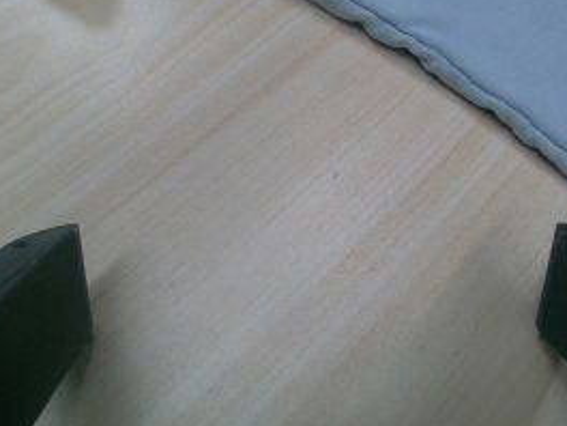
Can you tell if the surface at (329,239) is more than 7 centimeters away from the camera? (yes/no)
yes
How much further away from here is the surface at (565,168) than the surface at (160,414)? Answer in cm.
2.7 centimeters
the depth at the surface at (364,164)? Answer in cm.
11.6 centimeters
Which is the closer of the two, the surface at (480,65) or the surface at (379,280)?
the surface at (379,280)
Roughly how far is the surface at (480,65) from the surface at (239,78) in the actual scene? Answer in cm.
6.6 centimeters
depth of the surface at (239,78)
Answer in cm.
12.7 centimeters
